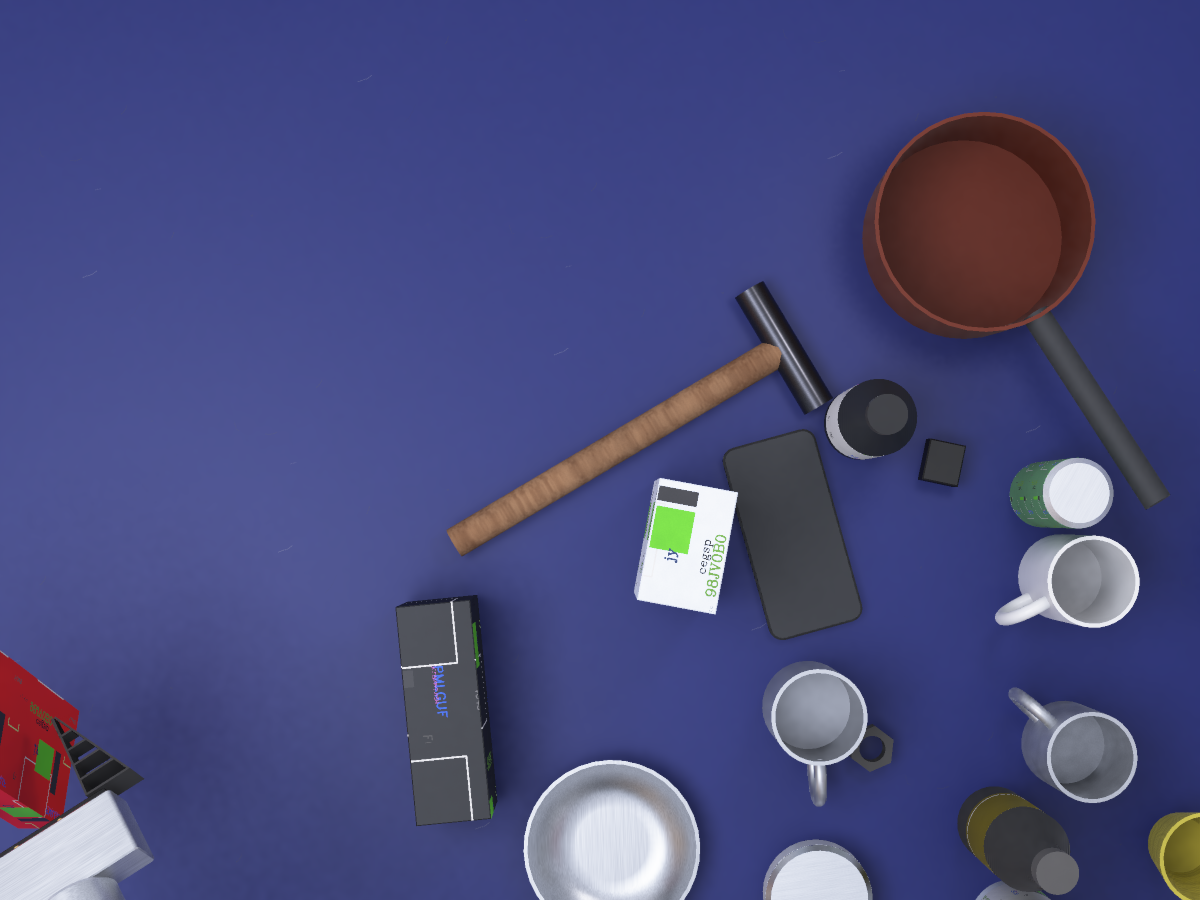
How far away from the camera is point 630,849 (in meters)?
1.67

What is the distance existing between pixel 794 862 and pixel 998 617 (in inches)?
9.92

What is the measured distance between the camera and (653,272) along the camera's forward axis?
1685 mm

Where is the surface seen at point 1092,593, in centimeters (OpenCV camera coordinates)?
(39.8, 11.6, 167.3)

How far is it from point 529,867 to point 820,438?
41.6cm

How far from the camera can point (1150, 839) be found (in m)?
1.66

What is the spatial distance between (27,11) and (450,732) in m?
0.68

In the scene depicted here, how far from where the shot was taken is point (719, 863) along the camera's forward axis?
1.67m

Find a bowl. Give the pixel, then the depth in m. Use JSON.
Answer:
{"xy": [611, 836], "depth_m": 1.666}

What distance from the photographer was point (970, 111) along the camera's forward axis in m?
1.69

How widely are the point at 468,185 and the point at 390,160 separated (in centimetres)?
6.7

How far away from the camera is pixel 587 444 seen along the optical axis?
5.512 feet

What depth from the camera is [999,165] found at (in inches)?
66.27

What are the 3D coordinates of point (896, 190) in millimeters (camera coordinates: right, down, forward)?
(241, -211, 1683)

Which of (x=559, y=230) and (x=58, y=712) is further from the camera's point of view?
(x=559, y=230)

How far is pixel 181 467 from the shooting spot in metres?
1.68

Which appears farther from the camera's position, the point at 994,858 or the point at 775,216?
the point at 775,216

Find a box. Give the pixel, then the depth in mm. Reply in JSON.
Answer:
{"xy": [446, 710], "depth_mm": 1577}

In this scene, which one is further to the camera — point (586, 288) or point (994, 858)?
point (586, 288)
